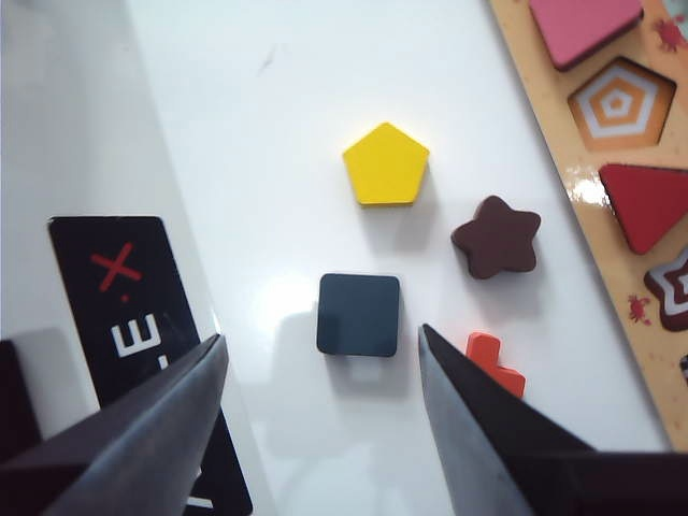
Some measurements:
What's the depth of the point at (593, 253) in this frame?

194 millimeters

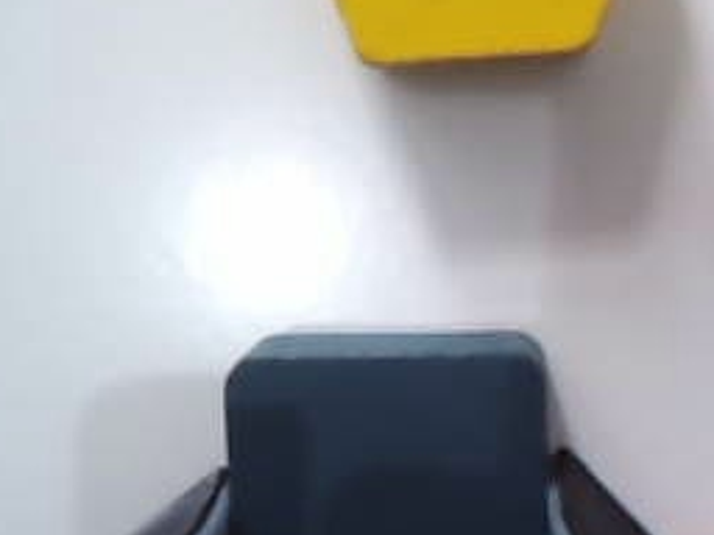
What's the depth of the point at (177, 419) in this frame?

147 millimeters

